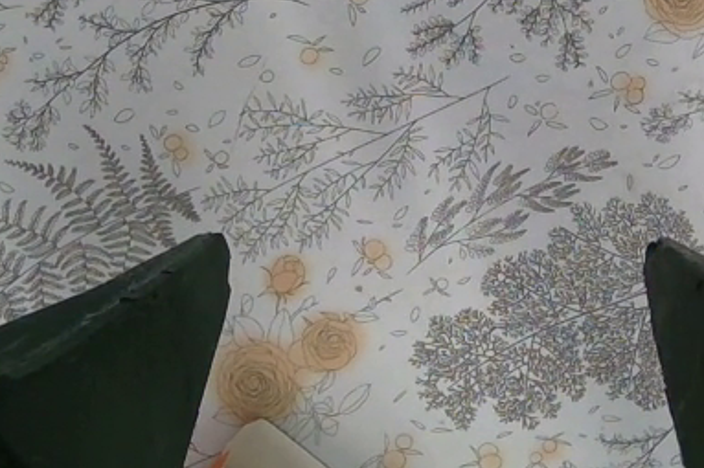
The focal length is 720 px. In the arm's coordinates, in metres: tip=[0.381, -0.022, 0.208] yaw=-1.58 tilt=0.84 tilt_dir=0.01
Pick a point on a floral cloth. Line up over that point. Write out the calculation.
Floral cloth: at (449, 6)
Spot straight below the gripper: (444, 187)
Gap right in the picture ≈ 0.001 m
Gap up in the picture ≈ 0.086 m
Picture right, in the arm's axes = (cos(yaw), sin(yaw)) = (cos(-1.58), sin(-1.58)) = (-0.009, -1.000)
Picture up, in the arm's axes = (-sin(yaw), cos(yaw)) = (1.000, -0.009)
Move = gap right × picture right + gap up × picture up = 0.001 × (-0.009, -1.000) + 0.086 × (1.000, -0.009) = (0.086, -0.002) m
Target = tip + move = (0.381, -0.022) + (0.086, -0.002) = (0.467, -0.024) m
Distance to move = √(0.086² + (-0.002)²) = 0.086 m
Lined up before the move (within 0.02 m)? 0.086 ≥ 0.02, so no
